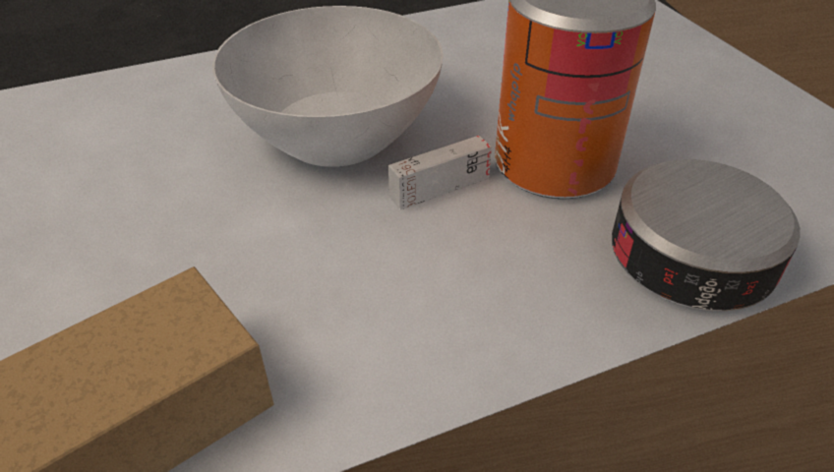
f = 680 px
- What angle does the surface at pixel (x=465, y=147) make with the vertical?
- 89°
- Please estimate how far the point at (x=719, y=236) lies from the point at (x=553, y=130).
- 0.099m
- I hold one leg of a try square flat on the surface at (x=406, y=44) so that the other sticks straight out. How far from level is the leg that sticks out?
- 22°
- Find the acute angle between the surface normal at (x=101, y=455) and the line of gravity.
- 90°
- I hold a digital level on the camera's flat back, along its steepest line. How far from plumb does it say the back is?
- 43°
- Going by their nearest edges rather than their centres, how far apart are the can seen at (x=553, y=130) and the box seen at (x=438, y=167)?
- 0.007m
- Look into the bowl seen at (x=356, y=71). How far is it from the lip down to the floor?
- 0.049m
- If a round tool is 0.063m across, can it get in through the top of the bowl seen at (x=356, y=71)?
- yes
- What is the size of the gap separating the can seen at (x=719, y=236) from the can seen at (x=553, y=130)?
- 0.021m
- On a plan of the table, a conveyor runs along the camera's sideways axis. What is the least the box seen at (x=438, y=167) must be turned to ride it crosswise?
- 61°
